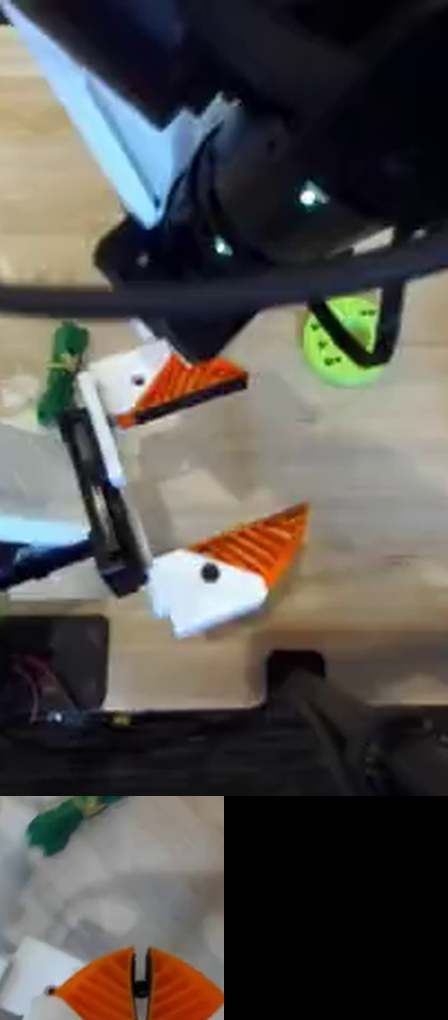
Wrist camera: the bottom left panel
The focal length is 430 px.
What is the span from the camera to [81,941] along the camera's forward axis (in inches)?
15.77

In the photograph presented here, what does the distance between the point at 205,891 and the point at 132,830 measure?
0.285ft

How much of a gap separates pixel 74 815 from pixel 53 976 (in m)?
0.189

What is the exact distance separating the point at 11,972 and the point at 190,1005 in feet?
0.386

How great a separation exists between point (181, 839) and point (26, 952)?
0.214m

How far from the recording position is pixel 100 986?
14.9 cm

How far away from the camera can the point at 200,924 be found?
39.4cm

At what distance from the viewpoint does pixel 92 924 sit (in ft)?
1.310

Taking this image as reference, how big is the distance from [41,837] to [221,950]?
7.54 inches

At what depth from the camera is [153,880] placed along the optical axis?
39.4cm

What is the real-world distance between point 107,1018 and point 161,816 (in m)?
0.287

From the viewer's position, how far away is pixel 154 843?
392mm

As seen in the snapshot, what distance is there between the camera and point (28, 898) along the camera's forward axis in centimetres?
40.1

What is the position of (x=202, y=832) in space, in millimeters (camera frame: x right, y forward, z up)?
(82, 389, 68)

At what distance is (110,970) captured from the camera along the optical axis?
162mm

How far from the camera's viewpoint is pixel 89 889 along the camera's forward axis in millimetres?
398

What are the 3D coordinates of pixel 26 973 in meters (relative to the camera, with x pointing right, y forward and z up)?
(-0.045, 0.225, -0.035)

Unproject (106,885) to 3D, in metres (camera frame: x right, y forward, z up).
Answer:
(-0.005, 0.396, 0.021)
